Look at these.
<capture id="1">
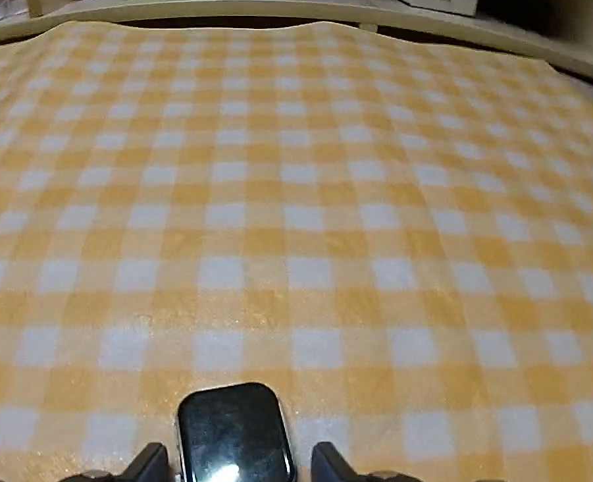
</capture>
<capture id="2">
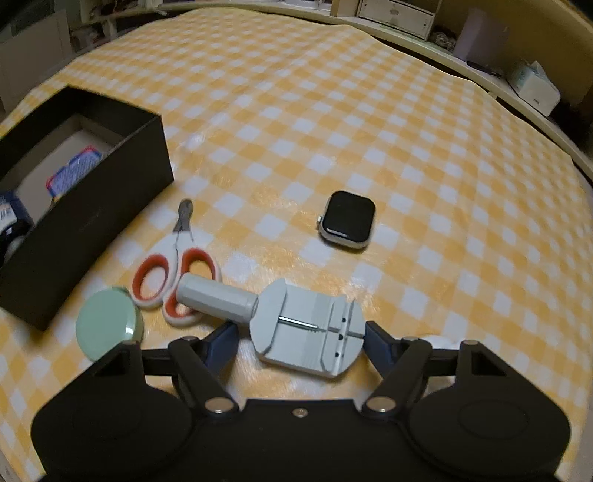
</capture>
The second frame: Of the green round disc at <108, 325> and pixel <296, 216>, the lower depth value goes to the green round disc at <108, 325>.
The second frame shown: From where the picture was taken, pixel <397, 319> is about 17 centimeters away.
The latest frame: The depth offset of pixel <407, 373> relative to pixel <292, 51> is -26 centimeters.
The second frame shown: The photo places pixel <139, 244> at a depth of 18 centimeters.
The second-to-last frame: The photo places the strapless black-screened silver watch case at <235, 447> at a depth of 15 centimeters.
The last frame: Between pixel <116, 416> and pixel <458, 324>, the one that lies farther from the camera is pixel <458, 324>.
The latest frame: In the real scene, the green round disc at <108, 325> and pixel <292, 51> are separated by 41 centimeters, point to point.
